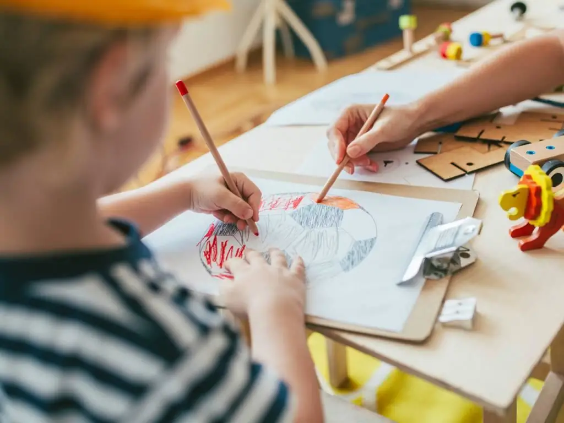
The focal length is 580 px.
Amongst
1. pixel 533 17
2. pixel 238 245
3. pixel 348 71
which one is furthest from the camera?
pixel 348 71

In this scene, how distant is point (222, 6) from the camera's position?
366 millimetres

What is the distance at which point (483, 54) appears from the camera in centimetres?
112

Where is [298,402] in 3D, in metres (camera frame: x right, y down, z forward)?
(0.01, 0.16, 0.48)

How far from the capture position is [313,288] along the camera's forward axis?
0.58 meters

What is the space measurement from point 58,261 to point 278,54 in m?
2.75

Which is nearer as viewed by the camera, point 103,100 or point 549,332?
point 103,100

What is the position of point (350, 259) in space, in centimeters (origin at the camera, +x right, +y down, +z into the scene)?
(7, 5, 62)

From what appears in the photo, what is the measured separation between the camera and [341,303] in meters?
0.56

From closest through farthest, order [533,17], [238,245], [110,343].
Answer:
[110,343] → [238,245] → [533,17]

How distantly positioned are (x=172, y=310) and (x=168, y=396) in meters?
0.06

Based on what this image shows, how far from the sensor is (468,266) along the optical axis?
0.58m

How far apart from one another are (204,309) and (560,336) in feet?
2.14

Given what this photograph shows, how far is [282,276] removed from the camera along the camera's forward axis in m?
0.57

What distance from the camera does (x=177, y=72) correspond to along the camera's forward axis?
2.66 m

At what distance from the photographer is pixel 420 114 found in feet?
2.73

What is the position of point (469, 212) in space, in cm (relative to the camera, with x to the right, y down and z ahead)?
(21, 0, 66)

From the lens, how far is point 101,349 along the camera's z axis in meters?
0.37

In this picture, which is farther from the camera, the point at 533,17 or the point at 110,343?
the point at 533,17

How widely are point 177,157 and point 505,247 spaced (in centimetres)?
154

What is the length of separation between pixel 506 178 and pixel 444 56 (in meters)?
0.49

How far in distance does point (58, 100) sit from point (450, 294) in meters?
0.39

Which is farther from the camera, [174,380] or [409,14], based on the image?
[409,14]
